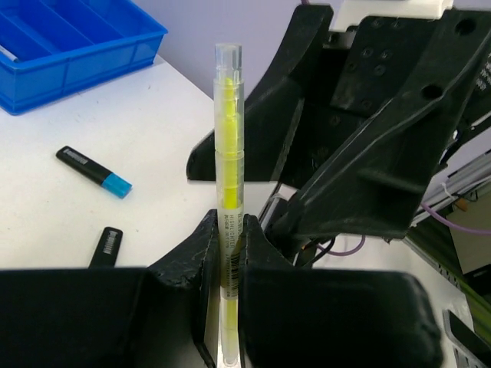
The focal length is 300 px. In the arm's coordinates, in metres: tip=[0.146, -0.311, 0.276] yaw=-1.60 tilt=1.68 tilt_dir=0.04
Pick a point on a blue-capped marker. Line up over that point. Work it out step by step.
Blue-capped marker: at (93, 171)
Going straight down, the gripper lands at: (104, 361)
Gap right in the picture ≈ -0.093 m
Gap up in the picture ≈ 0.214 m
Picture right, in the arm's axes = (cos(yaw), sin(yaw)) = (cos(-1.60), sin(-1.60)) = (-0.029, -1.000)
Picture up, in the arm's axes = (-sin(yaw), cos(yaw)) = (1.000, -0.029)
Move = gap right × picture right + gap up × picture up = -0.093 × (-0.029, -1.000) + 0.214 × (1.000, -0.029) = (0.217, 0.087) m
Goal = tip + move = (0.146, -0.311) + (0.217, 0.087) = (0.363, -0.224) m
Length of the move = √(0.217² + 0.087²) = 0.234 m
Lined up to begin with (within 0.02 m)? 0.234 ≥ 0.02, so no
